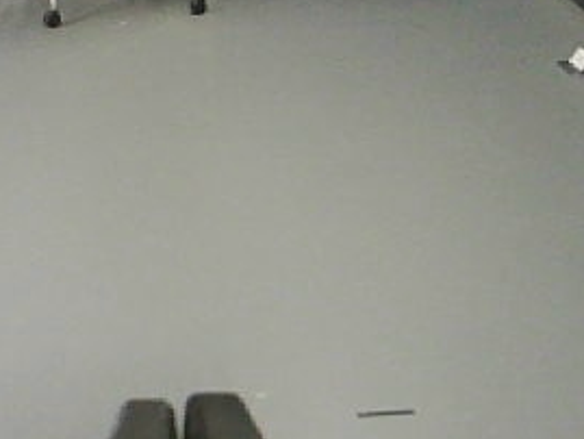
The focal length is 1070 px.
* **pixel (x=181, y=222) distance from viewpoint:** 2237 mm
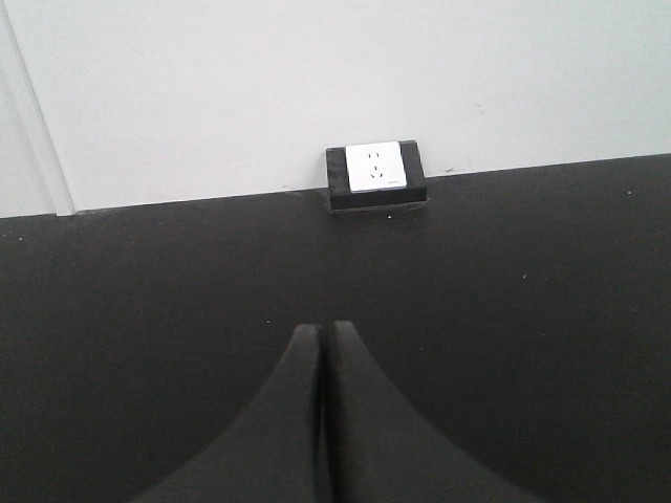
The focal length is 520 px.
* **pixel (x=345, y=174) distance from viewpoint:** 775 mm
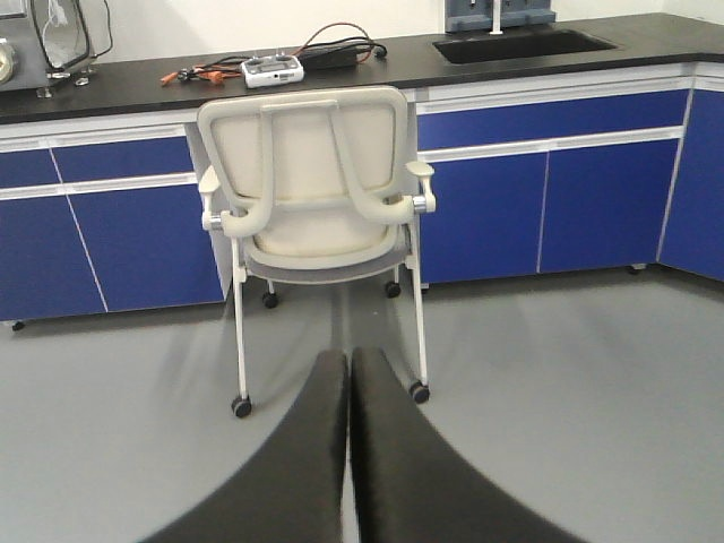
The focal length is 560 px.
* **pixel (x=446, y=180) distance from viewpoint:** 1653 mm
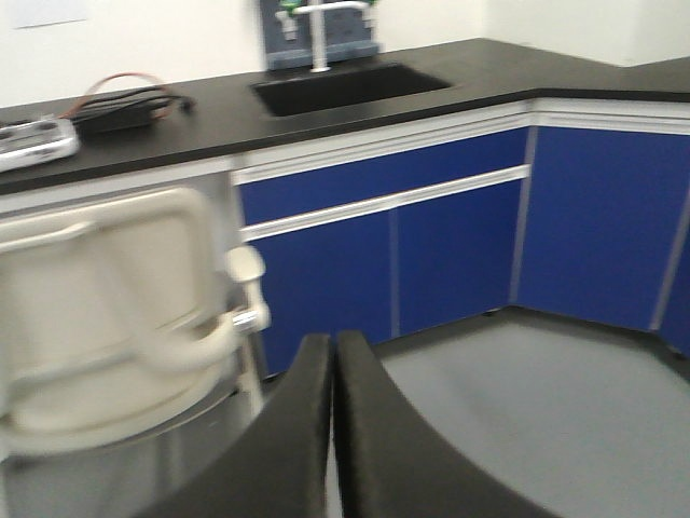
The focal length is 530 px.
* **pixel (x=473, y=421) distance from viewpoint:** 1352 mm
